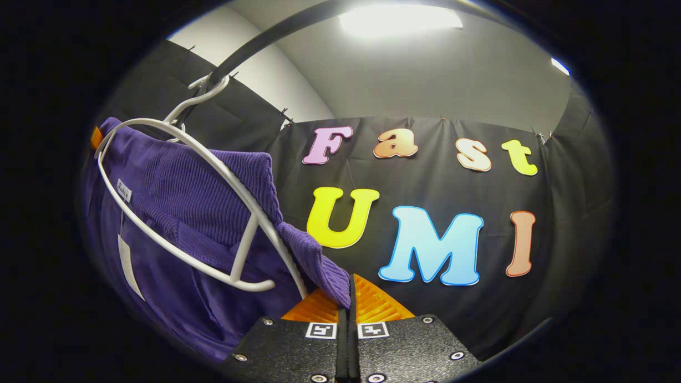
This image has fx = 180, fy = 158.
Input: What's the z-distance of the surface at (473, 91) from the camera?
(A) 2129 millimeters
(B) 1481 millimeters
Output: (B)
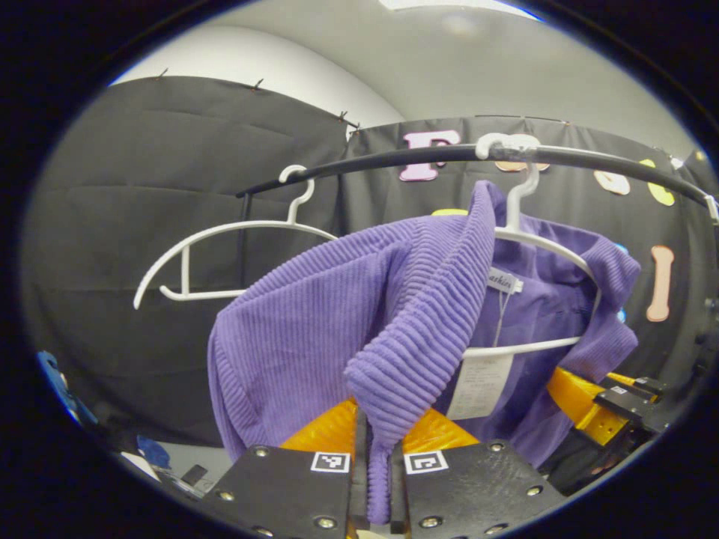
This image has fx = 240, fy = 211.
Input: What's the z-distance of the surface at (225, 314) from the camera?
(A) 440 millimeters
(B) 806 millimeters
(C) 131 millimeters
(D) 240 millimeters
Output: (C)
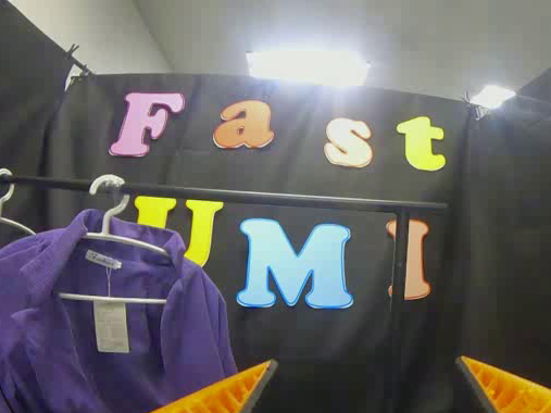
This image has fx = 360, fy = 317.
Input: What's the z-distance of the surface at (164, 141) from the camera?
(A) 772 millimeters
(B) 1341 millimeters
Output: (B)
